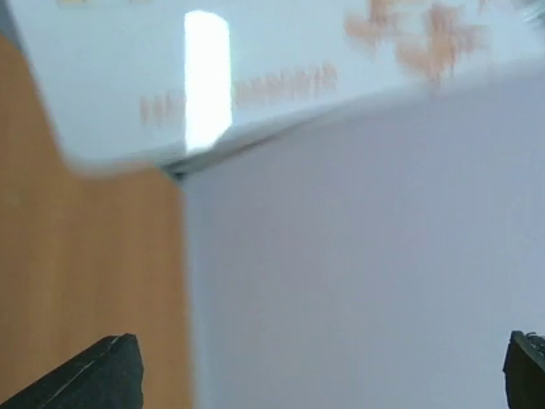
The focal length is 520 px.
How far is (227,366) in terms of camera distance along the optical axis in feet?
2.346

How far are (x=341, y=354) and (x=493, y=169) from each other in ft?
1.036

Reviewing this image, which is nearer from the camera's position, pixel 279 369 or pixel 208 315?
pixel 279 369

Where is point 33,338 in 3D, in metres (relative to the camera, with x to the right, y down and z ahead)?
(-0.213, 0.120, 0.484)

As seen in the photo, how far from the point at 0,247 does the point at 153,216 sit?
29.1 cm

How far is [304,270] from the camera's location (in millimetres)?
733

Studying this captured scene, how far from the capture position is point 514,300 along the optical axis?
1.908 feet

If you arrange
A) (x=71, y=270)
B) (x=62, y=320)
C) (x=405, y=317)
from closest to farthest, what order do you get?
(x=62, y=320), (x=71, y=270), (x=405, y=317)

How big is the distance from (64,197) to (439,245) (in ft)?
1.495

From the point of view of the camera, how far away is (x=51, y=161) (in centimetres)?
59.9

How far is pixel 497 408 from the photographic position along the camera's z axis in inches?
21.28

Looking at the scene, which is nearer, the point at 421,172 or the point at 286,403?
the point at 286,403

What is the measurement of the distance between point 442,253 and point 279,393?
10.74 inches

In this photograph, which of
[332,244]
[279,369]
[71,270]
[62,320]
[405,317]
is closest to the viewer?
[62,320]

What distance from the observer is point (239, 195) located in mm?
859

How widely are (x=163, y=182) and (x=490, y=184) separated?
1.617 ft

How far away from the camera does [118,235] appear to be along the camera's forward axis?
2.187 feet

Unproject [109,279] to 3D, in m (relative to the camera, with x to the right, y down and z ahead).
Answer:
(-0.187, 0.086, 0.616)

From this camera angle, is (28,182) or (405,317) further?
(405,317)

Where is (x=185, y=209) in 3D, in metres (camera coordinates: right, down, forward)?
(-0.143, 0.007, 0.873)

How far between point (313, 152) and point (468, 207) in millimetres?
272

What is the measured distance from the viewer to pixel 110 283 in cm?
61.7

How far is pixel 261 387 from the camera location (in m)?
0.678
